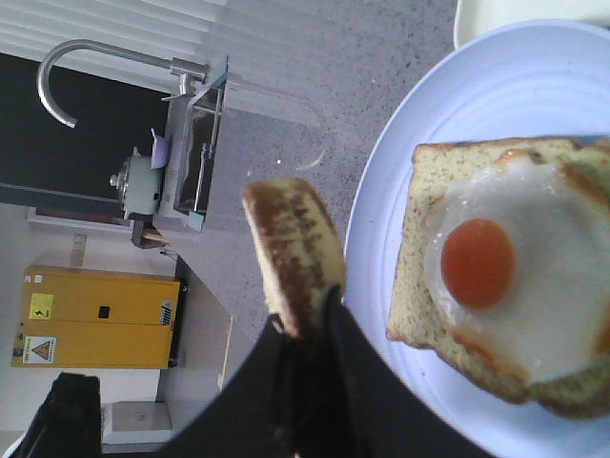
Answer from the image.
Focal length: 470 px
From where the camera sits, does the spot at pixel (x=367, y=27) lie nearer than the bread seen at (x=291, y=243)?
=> No.
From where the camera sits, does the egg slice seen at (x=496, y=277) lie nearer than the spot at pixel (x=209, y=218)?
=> Yes.
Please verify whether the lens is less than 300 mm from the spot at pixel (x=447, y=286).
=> Yes.
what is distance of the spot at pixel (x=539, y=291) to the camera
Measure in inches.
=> 5.8 in.
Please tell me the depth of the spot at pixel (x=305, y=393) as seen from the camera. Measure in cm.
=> 9.5 cm.
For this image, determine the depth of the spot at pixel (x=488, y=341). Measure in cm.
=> 16.6 cm.
